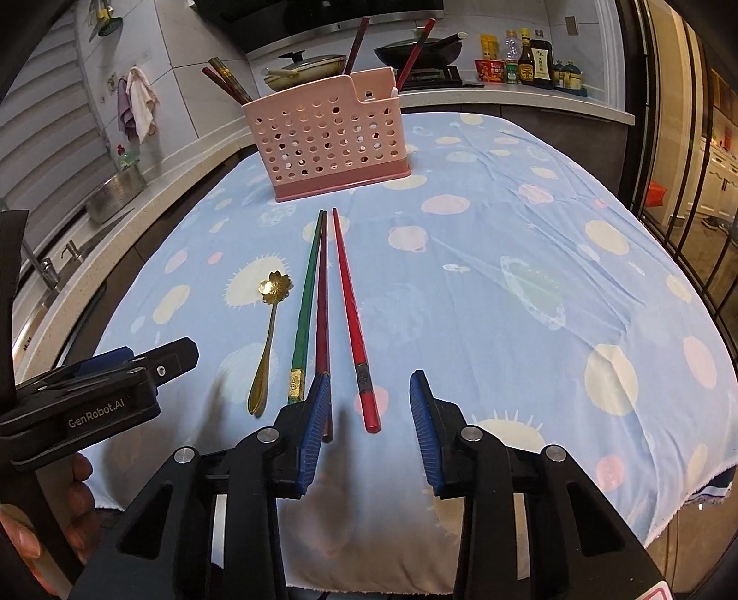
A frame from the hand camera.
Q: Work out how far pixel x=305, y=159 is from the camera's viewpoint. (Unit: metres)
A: Estimated at 0.310 m.
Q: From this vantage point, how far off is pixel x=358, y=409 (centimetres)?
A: Its depth is about 14.5 cm.
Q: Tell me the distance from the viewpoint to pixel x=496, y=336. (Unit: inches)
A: 6.2 in.
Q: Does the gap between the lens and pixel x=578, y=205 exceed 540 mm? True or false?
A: False
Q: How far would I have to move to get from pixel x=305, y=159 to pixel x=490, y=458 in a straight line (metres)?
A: That's roughly 0.351 m.
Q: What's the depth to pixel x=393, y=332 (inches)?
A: Close to 6.9 in.
